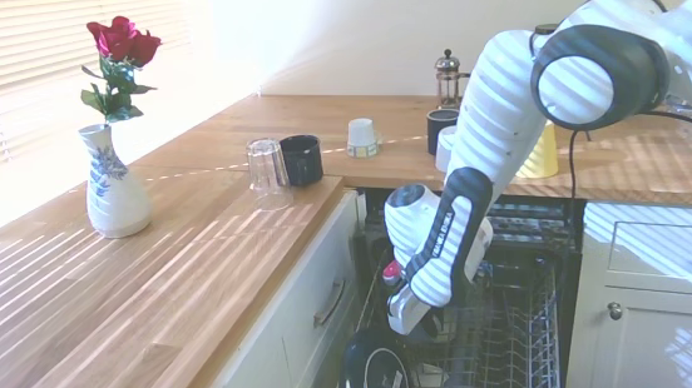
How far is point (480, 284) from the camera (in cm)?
74.6
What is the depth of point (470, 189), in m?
0.675
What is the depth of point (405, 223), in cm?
82.0
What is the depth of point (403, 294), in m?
0.888
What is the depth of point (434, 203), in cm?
82.2
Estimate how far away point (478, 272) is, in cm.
73.1
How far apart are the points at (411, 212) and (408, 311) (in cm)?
19.8
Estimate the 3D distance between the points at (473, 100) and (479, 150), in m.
0.071
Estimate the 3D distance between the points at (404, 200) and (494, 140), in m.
0.220
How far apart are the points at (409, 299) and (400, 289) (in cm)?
2.4
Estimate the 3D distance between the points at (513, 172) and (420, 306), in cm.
36.7
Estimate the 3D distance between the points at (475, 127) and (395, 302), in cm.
37.2
